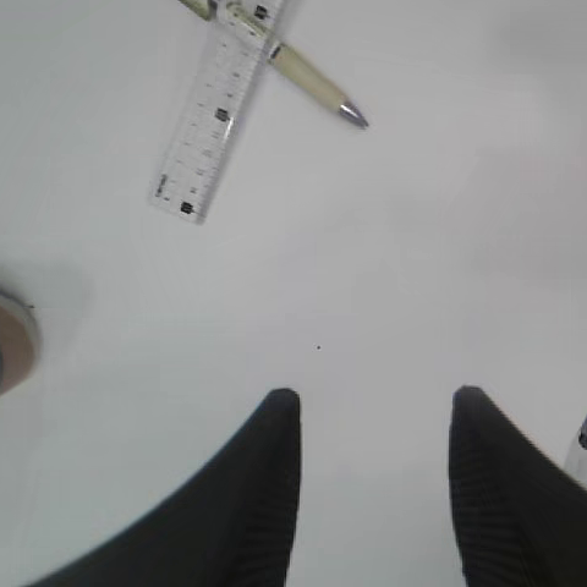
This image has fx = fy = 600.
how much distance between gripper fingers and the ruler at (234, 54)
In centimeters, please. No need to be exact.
22 cm

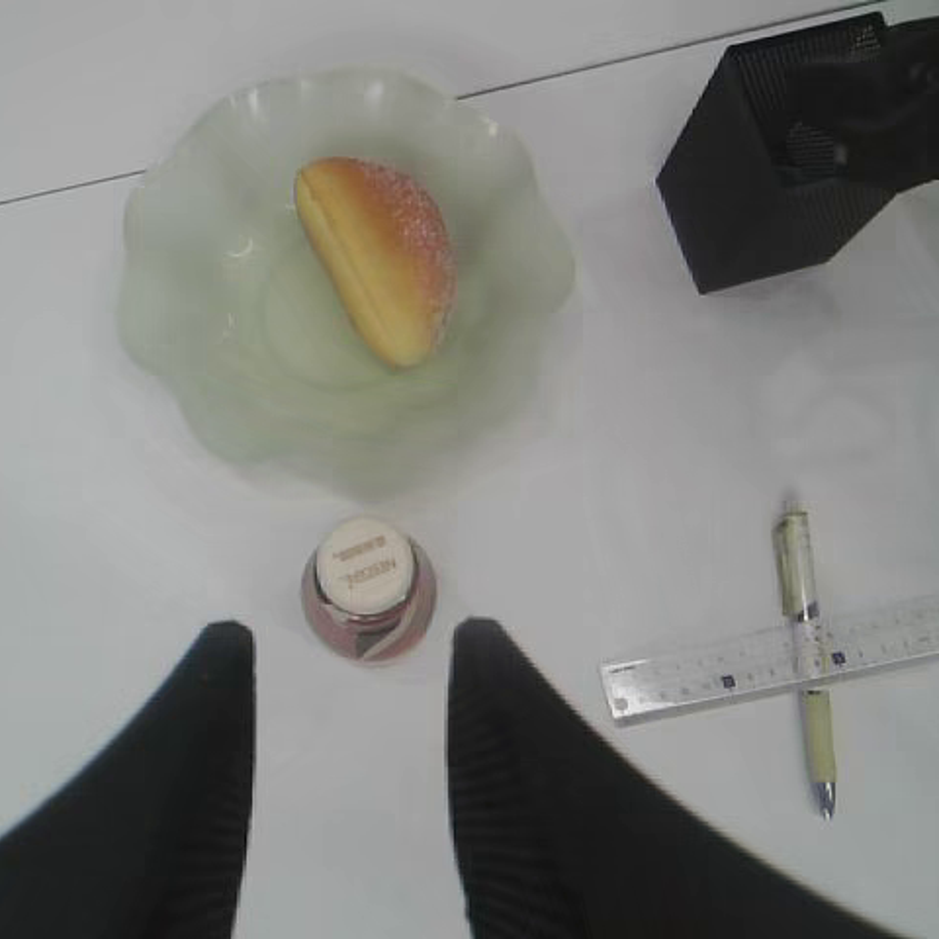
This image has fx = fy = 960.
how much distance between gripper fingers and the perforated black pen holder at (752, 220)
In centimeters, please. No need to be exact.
38 cm

